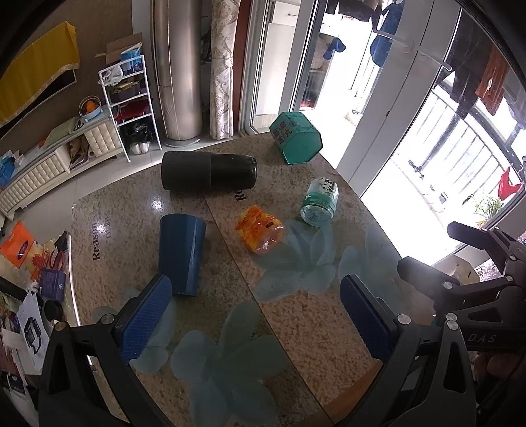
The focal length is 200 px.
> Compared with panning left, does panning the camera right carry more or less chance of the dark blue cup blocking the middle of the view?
Less.
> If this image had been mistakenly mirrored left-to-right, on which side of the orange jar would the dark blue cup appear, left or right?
Right.
